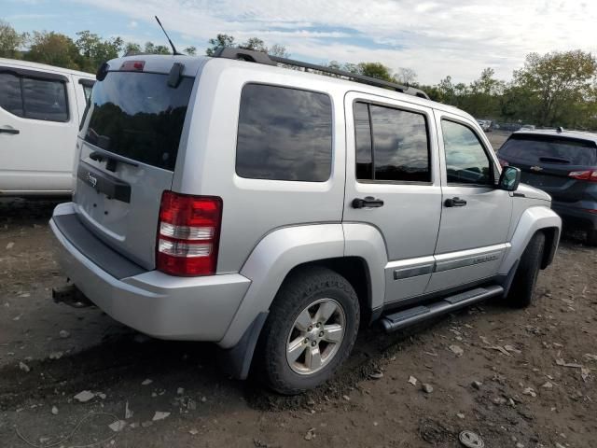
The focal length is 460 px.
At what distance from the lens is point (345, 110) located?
2.76 metres

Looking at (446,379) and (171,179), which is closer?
(171,179)

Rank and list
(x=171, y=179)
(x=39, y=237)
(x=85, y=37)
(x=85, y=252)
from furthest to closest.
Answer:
(x=85, y=37) → (x=39, y=237) → (x=85, y=252) → (x=171, y=179)

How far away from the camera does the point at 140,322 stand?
2273 millimetres

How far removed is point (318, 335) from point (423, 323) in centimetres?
175

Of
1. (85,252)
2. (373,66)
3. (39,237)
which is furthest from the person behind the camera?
(373,66)

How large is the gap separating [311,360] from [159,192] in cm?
135

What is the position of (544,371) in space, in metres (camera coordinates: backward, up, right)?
(-3.57, -1.14, 1.89)

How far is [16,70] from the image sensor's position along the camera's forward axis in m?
5.37

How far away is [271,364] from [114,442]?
883 millimetres

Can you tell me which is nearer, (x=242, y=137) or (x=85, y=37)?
(x=242, y=137)

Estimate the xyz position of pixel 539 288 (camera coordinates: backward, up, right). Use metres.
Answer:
(-5.50, -0.77, 2.86)

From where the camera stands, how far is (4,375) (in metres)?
2.79

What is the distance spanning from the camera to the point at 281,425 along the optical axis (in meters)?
2.62

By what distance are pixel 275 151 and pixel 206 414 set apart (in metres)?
1.54

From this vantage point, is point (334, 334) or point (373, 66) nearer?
point (334, 334)

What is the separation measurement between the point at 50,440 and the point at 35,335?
3.85 feet

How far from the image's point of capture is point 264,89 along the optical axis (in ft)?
7.95

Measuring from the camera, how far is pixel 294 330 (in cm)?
276

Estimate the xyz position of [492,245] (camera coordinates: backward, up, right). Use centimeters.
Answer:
(-403, -19, 169)

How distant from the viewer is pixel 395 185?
305 cm

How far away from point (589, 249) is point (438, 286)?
5.33m

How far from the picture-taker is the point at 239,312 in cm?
238
